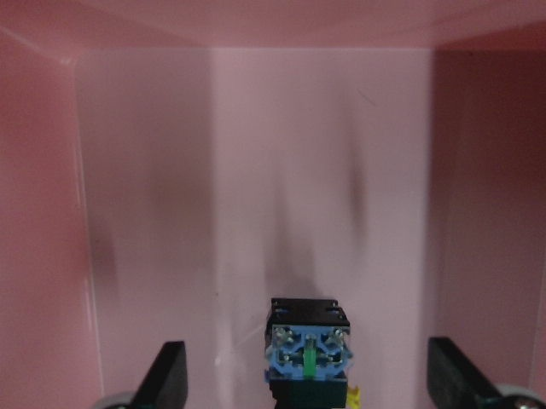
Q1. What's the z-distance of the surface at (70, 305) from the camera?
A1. roughly 6.7 inches

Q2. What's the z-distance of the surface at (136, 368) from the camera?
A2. roughly 7.5 inches

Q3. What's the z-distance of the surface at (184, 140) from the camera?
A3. roughly 6.9 inches

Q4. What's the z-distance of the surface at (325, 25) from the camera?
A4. roughly 5.7 inches

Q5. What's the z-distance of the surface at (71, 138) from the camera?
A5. roughly 6.7 inches

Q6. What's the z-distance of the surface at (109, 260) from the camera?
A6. roughly 7.1 inches

